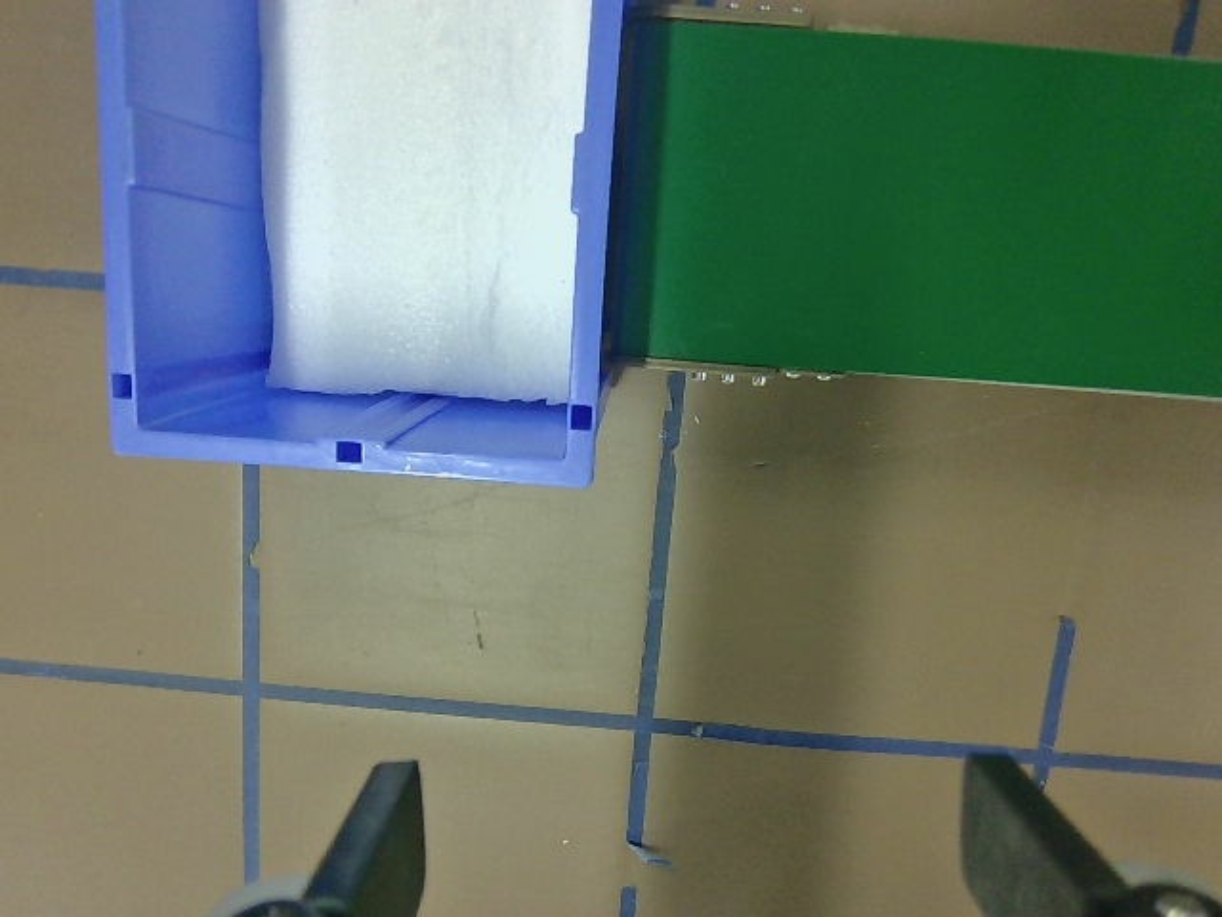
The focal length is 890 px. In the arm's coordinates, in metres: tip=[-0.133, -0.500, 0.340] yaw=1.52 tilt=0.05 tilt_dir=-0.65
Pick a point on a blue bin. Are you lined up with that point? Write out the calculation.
Blue bin: at (188, 281)
Where the gripper would land: (659, 467)
Error right in the image ≈ -0.211 m
Error up in the image ≈ 0.104 m
Image right, in the arm's axes = (cos(yaw), sin(yaw)) = (cos(1.52), sin(1.52)) = (0.051, 0.999)
Image up, in the arm's axes = (-sin(yaw), cos(yaw)) = (-0.999, 0.051)
Move = error right × image right + error up × image up = -0.211 × (0.051, 0.999) + 0.104 × (-0.999, 0.051) = (-0.115, -0.205) m
Goal = tip + move = (-0.133, -0.500) + (-0.115, -0.205) = (-0.248, -0.705) m
Length of the move = √((-0.115)² + (-0.205)²) = 0.235 m
Lined up (within 0.02 m)? 0.235 ≥ 0.02, so no
